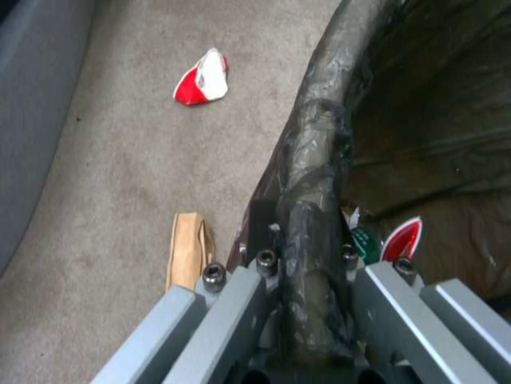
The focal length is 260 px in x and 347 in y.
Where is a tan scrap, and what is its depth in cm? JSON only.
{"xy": [187, 248], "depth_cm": 47.0}
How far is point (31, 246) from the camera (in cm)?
51.3
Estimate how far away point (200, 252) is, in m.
0.46
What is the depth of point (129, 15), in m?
0.83
